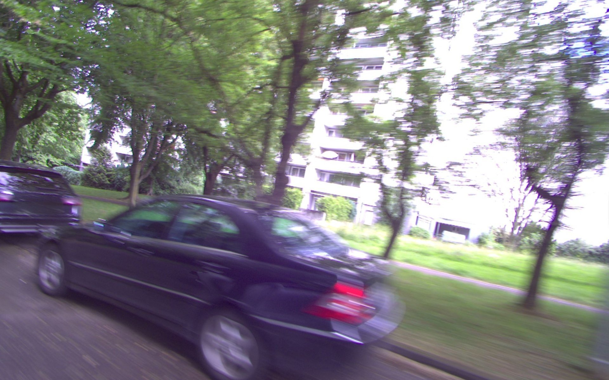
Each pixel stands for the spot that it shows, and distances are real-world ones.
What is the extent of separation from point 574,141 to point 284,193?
5.81m

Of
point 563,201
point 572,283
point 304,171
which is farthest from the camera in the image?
point 304,171

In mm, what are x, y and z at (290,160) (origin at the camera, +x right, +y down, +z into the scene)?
(-282, -659, 5639)

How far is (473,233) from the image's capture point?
41290 mm

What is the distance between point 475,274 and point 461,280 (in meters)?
1.77

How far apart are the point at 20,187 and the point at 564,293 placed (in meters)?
13.7

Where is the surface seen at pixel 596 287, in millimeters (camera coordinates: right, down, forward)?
(9694, 2866, 10426)

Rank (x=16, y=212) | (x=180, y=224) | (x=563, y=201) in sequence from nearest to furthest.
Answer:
(x=180, y=224) → (x=16, y=212) → (x=563, y=201)

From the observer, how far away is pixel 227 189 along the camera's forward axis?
59.8 feet

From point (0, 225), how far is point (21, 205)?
1.37ft

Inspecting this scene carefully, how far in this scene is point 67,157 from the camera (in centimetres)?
4399

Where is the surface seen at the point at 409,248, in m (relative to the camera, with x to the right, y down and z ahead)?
(4.65, 2.15, 14.06)

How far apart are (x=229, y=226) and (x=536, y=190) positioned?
6.20 metres

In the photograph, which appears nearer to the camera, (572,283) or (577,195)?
(577,195)

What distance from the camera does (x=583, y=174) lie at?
6045 mm

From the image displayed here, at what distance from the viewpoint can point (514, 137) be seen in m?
6.12

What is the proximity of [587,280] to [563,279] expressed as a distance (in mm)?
838

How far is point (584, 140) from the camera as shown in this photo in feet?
19.7

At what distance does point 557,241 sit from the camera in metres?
5.81

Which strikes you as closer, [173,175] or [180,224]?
[180,224]

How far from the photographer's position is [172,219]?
2987 millimetres

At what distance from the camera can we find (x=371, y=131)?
733 cm

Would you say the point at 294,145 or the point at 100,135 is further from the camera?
the point at 100,135
